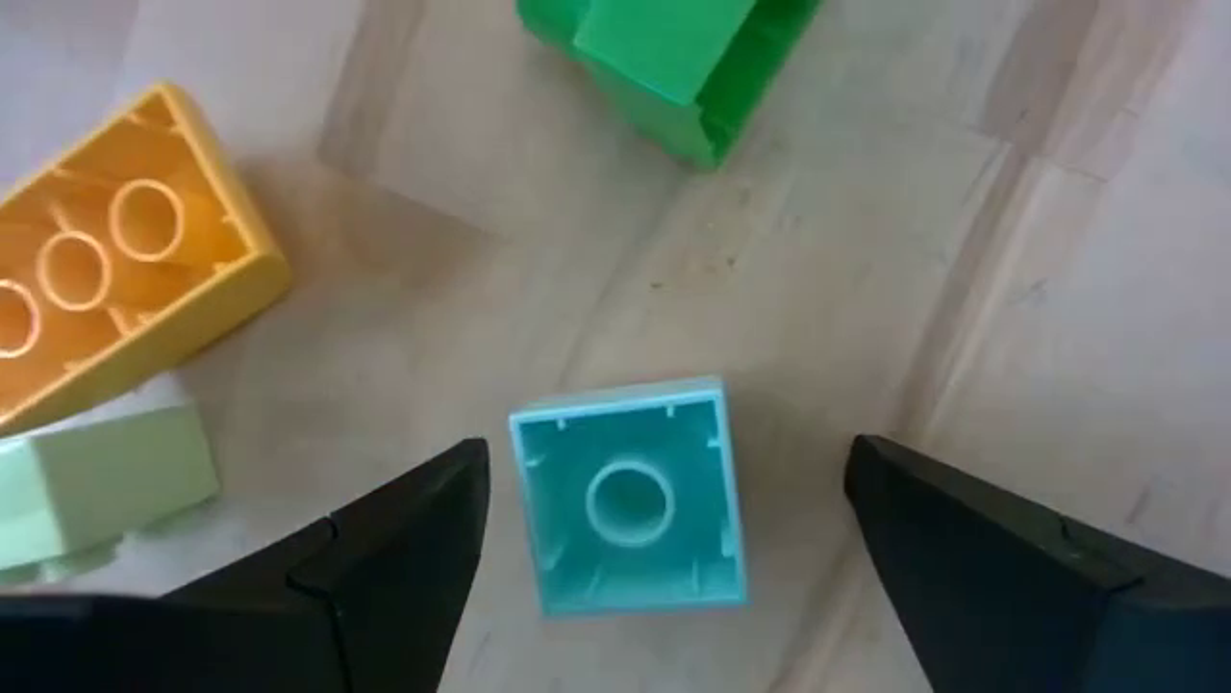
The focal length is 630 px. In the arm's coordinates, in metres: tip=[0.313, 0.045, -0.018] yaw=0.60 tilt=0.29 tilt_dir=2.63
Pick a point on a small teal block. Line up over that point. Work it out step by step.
Small teal block: at (629, 495)
Going straight down, the gripper lands at: (678, 460)
Offset right in the image ≈ -0.007 m
Offset up in the image ≈ -0.001 m
Image right, in the arm's axes = (cos(yaw), sin(yaw)) = (cos(0.60), sin(0.60)) = (0.825, 0.565)
Image up, in the arm's axes = (-sin(yaw), cos(yaw)) = (-0.565, 0.825)
Move = offset right * image right + offset up * image up = -0.007 * (0.825, 0.565) + (-0.001) * (-0.565, 0.825) = (-0.005, -0.005) m
Target = tip + move = (0.313, 0.045) + (-0.005, -0.005) = (0.308, 0.040) m
Length of the move = sqrt((-0.005)^2 + (-0.005)^2) = 0.007 m
Lined up before moving (within 0.02 m)? 0.007 < 0.02, so yes
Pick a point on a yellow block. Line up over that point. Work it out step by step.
Yellow block: at (118, 243)
Going straight down, the gripper lands at: (678, 460)
Offset right in the image ≈ -0.090 m
Offset up in the image ≈ 0.037 m
Image right, in the arm's axes = (cos(yaw), sin(yaw)) = (cos(0.60), sin(0.60)) = (0.825, 0.565)
Image up, in the arm's axes = (-sin(yaw), cos(yaw)) = (-0.565, 0.825)
Move = offset right * image right + offset up * image up = -0.090 * (0.825, 0.565) + 0.037 * (-0.565, 0.825) = (-0.095, -0.020) m
Target = tip + move = (0.313, 0.045) + (-0.095, -0.020) = (0.218, 0.025) m
Length of the move = sqrt((-0.095)^2 + (-0.020)^2) = 0.097 m
Lined up before moving (within 0.02 m)? 0.097 >= 0.02, so no
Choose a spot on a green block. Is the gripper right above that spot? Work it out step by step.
Green block: at (678, 56)
Going straight down, the gripper lands at: (678, 460)
Offset right in the image ≈ 0.001 m
Offset up in the image ≈ 0.058 m
Image right, in the arm's axes = (cos(yaw), sin(yaw)) = (cos(0.60), sin(0.60)) = (0.825, 0.565)
Image up, in the arm's axes = (-sin(yaw), cos(yaw)) = (-0.565, 0.825)
Move = offset right * image right + offset up * image up = 0.001 * (0.825, 0.565) + 0.058 * (-0.565, 0.825) = (-0.032, 0.048) m
Target = tip + move = (0.313, 0.045) + (-0.032, 0.048) = (0.281, 0.093) m
Length of the move = sqrt((-0.032)^2 + 0.048^2) = 0.058 m
Lined up (within 0.02 m)? 0.058 >= 0.02, so no
